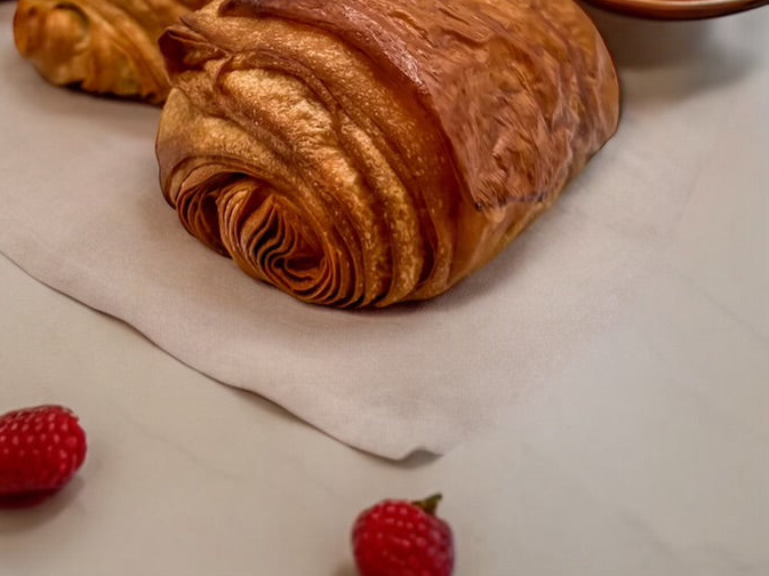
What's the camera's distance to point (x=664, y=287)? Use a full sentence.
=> From where the picture was taken, point (x=664, y=287) is about 453 millimetres away.
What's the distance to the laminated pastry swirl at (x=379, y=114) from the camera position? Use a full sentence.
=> The distance from the camera to the laminated pastry swirl at (x=379, y=114) is 423 millimetres.
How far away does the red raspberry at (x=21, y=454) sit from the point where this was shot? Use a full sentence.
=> The red raspberry at (x=21, y=454) is at a depth of 402 millimetres.
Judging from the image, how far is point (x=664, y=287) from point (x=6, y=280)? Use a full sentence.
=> Taking depth into account, point (x=664, y=287) and point (x=6, y=280) are 150 millimetres apart.
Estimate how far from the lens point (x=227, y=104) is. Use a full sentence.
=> Along the camera's viewing axis, point (x=227, y=104) is 437 millimetres out.
